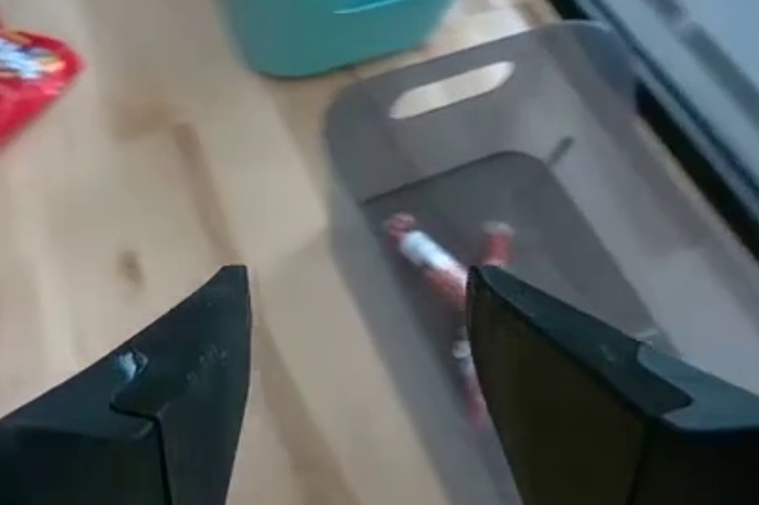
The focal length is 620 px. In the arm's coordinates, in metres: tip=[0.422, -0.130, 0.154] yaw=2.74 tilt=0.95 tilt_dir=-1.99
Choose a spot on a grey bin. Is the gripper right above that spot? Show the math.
Grey bin: pixel (547, 179)
Spot straight below the gripper: (333, 465)
Error right in the picture ~ 0.108 m
Error up in the picture ~ 0.133 m
Picture right, in the arm's axes = (cos(yaw), sin(yaw)) = (cos(2.74), sin(2.74)) = (-0.920, 0.391)
Picture up, in the arm's axes = (-sin(yaw), cos(yaw)) = (-0.391, -0.920)
Move = error right * picture right + error up * picture up = 0.108 * (-0.920, 0.391) + 0.133 * (-0.391, -0.920) = (-0.151, -0.080) m
Target = tip + move = (0.422, -0.130) + (-0.151, -0.080) = (0.271, -0.210) m
Length of the move = sqrt((-0.151)**2 + (-0.080)**2) = 0.171 m
Lined up (within 0.02 m)? 0.171 >= 0.02, so no
